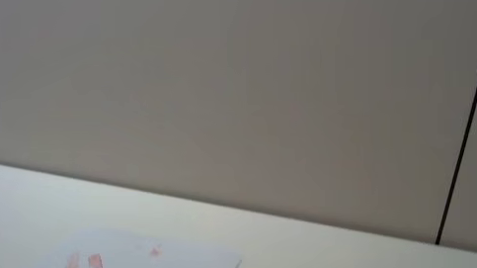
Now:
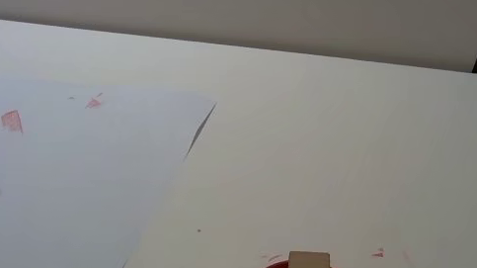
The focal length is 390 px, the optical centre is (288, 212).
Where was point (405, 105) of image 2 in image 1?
[383, 267]
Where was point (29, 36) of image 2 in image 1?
[110, 196]
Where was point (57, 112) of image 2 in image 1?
[128, 257]
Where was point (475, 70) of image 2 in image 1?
[437, 242]
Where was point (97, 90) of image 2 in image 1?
[157, 242]
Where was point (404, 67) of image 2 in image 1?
[384, 237]
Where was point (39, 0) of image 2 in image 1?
[121, 172]
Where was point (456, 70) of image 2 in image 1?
[423, 240]
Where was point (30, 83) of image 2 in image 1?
[109, 233]
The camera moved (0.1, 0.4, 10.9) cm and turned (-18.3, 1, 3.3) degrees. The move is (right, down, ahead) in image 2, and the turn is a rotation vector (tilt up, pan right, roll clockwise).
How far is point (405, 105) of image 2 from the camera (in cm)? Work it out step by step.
Same point in image 1: (383, 267)
Lens distortion: small
With the camera's turn undone = (383, 267) rotated by (18.3, -1, -3.3) degrees = (376, 136)
Disparity in y = 136 - 105 = 31 px
Pixels from centre = 136 - 212 = -76 px
Depth = (focal length × move down - pixels from centre × move ahead) / disparity = (390 × 0.4 - (-76) × 10.9) / 31 = (156 - (-828.4)) / 31 = 984.4 / 31 = 31.8 cm
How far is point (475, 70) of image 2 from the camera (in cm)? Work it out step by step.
Same point in image 1: (437, 242)
Lens distortion: small
With the camera's turn undone = (437, 242) rotated by (18.3, -1, -3.3) degrees = (431, 107)
Disparity in x = 431 - 475 = -44 px
Pixels from centre = 431 - 288 = 143 px
Depth = (focal length × move right - pixels from centre × move ahead) / disparity = (390 × 0.1 - 143 × 10.9) / (-44) = (39 - 1558.7) / (-44) = -1519.7 / (-44) = 34.5 cm
